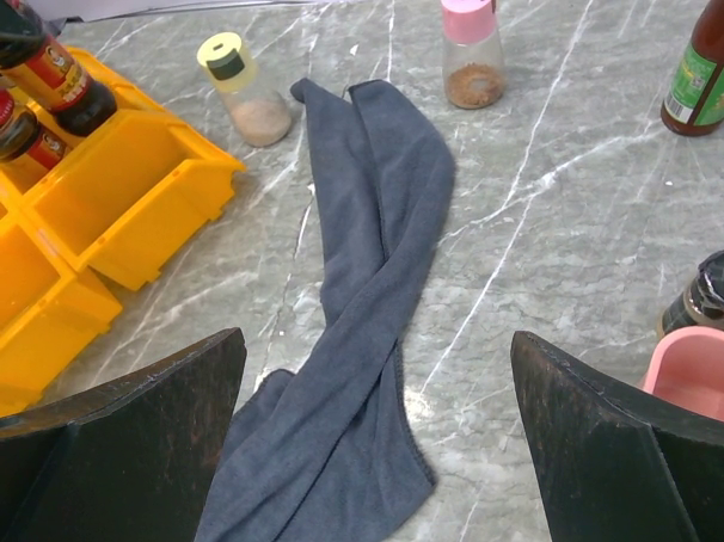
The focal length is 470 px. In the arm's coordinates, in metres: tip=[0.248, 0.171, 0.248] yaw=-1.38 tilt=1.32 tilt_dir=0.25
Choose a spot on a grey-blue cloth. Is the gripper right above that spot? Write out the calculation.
Grey-blue cloth: at (325, 472)
Where the gripper would land: (460, 435)
Offset right in the image: about -0.103 m
Offset up in the image: about -0.026 m
Image right, in the arm's axes = (cos(yaw), sin(yaw)) = (cos(-1.38), sin(-1.38)) = (0.190, -0.982)
Image up, in the arm's axes = (-sin(yaw), cos(yaw)) = (0.982, 0.190)
Move = offset right * image right + offset up * image up = -0.103 * (0.190, -0.982) + (-0.026) * (0.982, 0.190) = (-0.045, 0.096) m
New position = tip + move = (0.248, 0.171) + (-0.045, 0.096) = (0.203, 0.267) m
Length of the move = sqrt((-0.045)^2 + 0.096^2) = 0.106 m
Lined up (within 0.02 m)? 0.106 >= 0.02, so no
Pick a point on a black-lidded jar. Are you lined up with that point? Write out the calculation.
Black-lidded jar: at (723, 299)
Where the gripper would land: (460, 435)
Offset right in the image: about 0.162 m
Offset up in the image: about 0.057 m
Image right, in the arm's axes = (cos(yaw), sin(yaw)) = (cos(-1.38), sin(-1.38)) = (0.190, -0.982)
Image up, in the arm's axes = (-sin(yaw), cos(yaw)) = (0.982, 0.190)
Move = offset right * image right + offset up * image up = 0.162 * (0.190, -0.982) + 0.057 * (0.982, 0.190) = (0.087, -0.148) m
New position = tip + move = (0.248, 0.171) + (0.087, -0.148) = (0.335, 0.023) m
Length of the move = sqrt(0.087^2 + (-0.148)^2) = 0.172 m
Lined up (within 0.02 m)? 0.172 >= 0.02, so no
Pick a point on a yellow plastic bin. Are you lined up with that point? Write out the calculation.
Yellow plastic bin: at (56, 309)
Where the gripper would land: (460, 435)
Offset right in the image: about -0.340 m
Offset up in the image: about 0.104 m
Image right, in the arm's axes = (cos(yaw), sin(yaw)) = (cos(-1.38), sin(-1.38)) = (0.190, -0.982)
Image up, in the arm's axes = (-sin(yaw), cos(yaw)) = (0.982, 0.190)
Move = offset right * image right + offset up * image up = -0.340 * (0.190, -0.982) + 0.104 * (0.982, 0.190) = (0.038, 0.354) m
New position = tip + move = (0.248, 0.171) + (0.038, 0.354) = (0.286, 0.525) m
Length of the move = sqrt(0.038^2 + 0.354^2) = 0.356 m
Lined up (within 0.02 m)? 0.356 >= 0.02, so no
